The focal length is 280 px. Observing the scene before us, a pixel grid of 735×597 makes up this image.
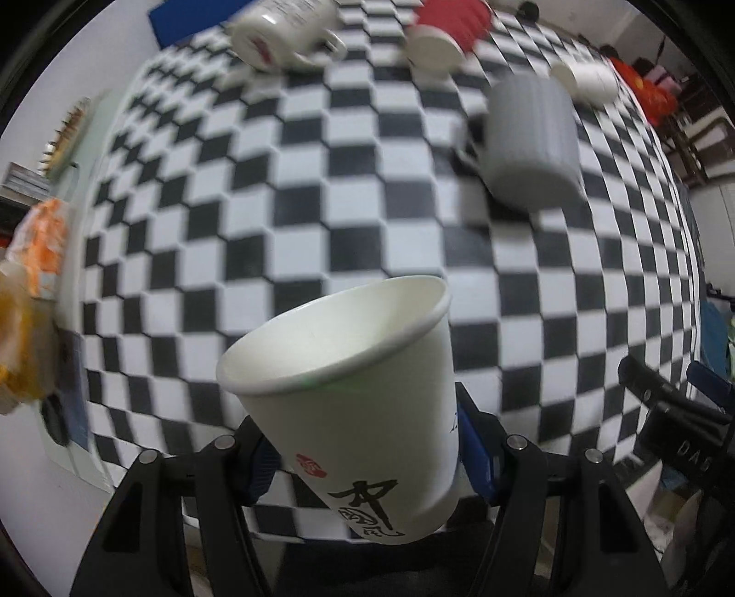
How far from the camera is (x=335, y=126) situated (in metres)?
0.196

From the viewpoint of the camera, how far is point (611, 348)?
18.2 cm

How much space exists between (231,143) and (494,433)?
273 mm

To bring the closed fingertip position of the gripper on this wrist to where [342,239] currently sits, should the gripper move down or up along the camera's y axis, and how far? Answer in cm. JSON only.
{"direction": "up", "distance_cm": 8.1}

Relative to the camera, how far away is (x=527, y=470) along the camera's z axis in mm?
65

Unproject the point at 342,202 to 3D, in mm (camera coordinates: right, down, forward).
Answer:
(-19, -75, 191)

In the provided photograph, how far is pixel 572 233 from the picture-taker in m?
0.188

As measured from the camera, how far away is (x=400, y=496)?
78 millimetres

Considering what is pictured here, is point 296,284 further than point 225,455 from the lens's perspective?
Yes

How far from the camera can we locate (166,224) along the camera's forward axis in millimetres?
191

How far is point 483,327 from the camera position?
0.183 meters

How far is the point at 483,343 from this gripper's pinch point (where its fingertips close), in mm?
94

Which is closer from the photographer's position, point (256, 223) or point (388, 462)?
point (388, 462)

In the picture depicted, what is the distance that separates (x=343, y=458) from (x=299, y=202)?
0.175 m

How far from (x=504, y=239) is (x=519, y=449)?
0.157 metres

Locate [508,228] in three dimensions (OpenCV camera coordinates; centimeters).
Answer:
(10.4, -6.0, 18.8)

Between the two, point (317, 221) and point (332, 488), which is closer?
point (332, 488)

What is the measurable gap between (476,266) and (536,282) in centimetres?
5.2

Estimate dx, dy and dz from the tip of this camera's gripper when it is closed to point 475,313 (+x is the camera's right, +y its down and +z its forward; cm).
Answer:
(7.2, -3.1, 5.3)

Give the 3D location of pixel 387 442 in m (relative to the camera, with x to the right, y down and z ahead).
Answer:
(0.005, 0.036, 0.069)

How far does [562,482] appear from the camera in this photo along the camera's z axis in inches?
2.39

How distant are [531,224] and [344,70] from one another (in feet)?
0.733

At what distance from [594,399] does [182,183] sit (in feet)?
1.347

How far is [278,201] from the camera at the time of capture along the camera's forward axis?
7.51 inches

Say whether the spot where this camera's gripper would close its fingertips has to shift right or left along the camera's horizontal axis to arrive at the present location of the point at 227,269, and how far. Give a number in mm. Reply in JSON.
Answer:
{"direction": "left", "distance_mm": 105}
